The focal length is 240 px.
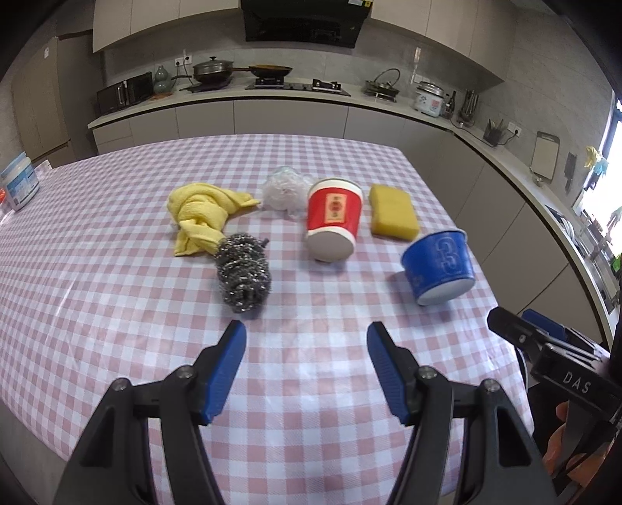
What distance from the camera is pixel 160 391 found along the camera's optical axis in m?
0.061

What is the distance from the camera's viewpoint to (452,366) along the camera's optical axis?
0.193 metres

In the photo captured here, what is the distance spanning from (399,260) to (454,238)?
89 millimetres

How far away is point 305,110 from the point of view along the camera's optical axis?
52.71 inches

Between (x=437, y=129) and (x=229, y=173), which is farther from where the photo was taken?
(x=437, y=129)

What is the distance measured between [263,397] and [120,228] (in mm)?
308

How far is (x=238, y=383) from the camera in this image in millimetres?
175

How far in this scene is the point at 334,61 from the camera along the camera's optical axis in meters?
1.437

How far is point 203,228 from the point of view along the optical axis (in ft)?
0.769

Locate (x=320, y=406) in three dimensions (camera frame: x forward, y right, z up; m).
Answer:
(0.169, 0.014, -0.115)

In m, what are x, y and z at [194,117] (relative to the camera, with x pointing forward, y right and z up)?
(1.296, -0.760, 1.031)

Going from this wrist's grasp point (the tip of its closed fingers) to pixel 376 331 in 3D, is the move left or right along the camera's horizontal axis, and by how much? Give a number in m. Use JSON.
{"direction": "right", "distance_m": 0.035}

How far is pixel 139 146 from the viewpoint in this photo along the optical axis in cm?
47.0

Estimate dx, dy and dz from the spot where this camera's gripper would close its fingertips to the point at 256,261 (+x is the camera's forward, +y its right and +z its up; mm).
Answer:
(76, -41, 38)

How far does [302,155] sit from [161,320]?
39.2 centimetres

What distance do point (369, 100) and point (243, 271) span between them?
5.709 ft

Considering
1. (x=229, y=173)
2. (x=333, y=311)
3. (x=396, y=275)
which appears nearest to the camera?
(x=333, y=311)

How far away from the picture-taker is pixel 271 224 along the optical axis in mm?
300

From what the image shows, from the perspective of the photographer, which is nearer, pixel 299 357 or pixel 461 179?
pixel 299 357

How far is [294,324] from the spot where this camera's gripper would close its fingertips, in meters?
0.088

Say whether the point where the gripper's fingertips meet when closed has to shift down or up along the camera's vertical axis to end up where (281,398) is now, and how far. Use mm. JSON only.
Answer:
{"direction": "down", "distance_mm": 73}

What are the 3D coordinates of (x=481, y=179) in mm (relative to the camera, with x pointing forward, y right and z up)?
(1177, 1181, 567)

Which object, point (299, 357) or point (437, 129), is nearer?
point (299, 357)

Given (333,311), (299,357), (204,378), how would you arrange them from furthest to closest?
(333,311), (299,357), (204,378)

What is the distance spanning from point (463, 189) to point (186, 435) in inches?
74.13

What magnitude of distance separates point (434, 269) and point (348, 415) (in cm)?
15.1

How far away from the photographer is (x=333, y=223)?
23.6 centimetres
